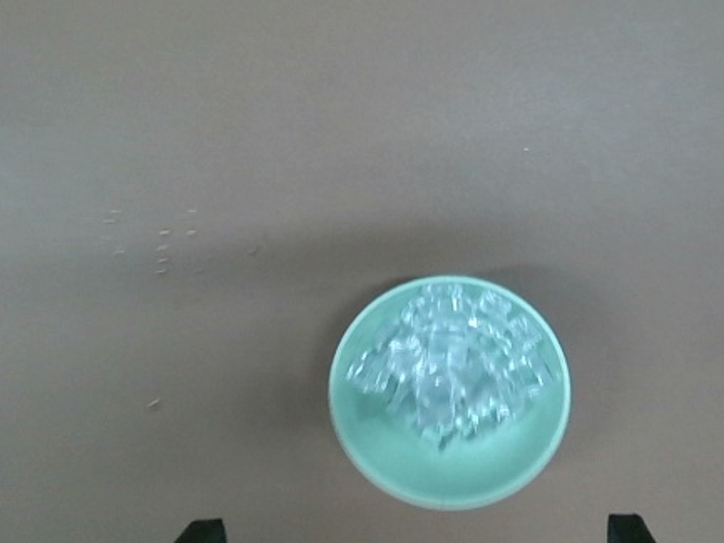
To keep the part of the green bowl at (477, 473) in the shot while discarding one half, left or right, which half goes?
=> left
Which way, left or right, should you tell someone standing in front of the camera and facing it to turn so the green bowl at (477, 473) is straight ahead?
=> left
